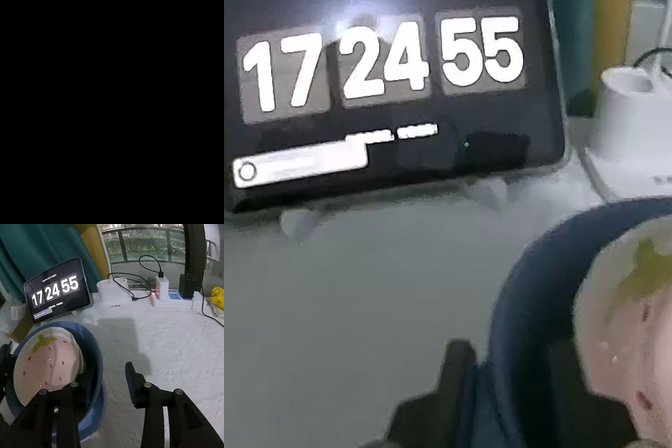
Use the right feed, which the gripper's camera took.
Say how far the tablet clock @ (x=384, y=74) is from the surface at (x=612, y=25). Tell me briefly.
18.6 cm or so.
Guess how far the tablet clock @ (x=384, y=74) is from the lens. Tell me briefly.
Maybe 33.0 cm.
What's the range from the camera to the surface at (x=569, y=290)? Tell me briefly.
Looks like 15.0 cm.
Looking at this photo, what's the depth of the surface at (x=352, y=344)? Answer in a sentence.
It's roughly 26.0 cm from the lens.
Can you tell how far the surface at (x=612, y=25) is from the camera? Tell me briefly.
About 37.3 cm.
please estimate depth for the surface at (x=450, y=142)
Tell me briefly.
Depth: 34.5 cm.
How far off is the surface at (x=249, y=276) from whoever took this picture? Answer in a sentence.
The surface at (x=249, y=276) sits about 30.1 cm away.
